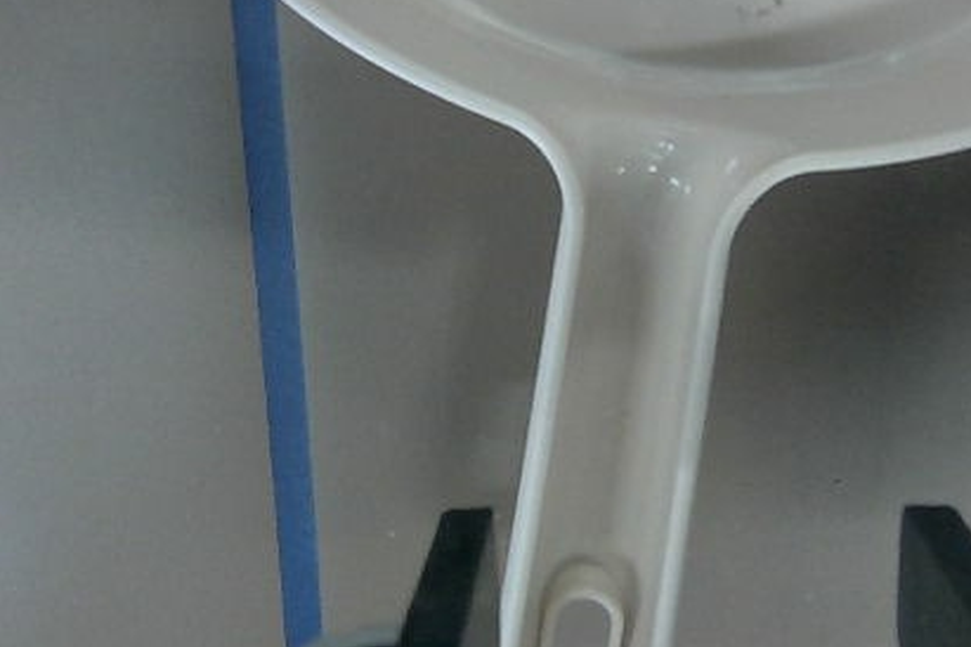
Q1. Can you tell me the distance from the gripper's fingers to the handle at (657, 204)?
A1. roughly 0.066 m

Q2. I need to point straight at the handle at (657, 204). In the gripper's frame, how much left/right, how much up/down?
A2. 0.006 m to the left, then 0.044 m up

